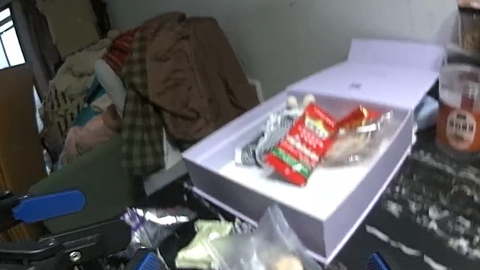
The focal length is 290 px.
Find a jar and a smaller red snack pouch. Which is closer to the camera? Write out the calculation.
Jar: pixel (465, 87), depth ≈ 27.6 cm
Smaller red snack pouch: pixel (309, 138), depth ≈ 37.5 cm
Compare the depths: 27.6 < 37.5
Closer to the camera: jar
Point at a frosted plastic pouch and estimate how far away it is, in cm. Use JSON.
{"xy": [267, 265], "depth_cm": 23.4}
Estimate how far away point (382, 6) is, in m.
0.512
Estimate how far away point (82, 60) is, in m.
1.673
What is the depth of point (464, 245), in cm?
22.7
